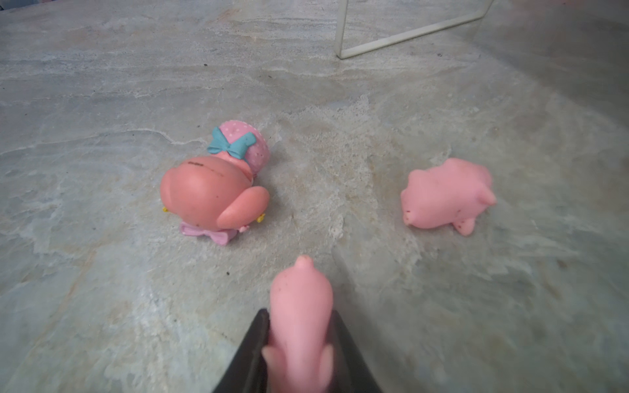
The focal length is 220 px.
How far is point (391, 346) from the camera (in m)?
0.099
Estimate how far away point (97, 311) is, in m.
0.110
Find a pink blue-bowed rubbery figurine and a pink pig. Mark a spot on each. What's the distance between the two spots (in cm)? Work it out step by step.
Pink blue-bowed rubbery figurine: pixel (208, 191), depth ≈ 10.3 cm
Pink pig: pixel (448, 194), depth ≈ 11.0 cm
Difference in the image plane ≈ 11.7 cm
Depth difference = 11.0 - 10.3 = 0.7 cm
Distance = √(difference in the image plane² + depth difference²) = √(11.7² + 0.7²) = 11.7 cm
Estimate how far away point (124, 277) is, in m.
0.118
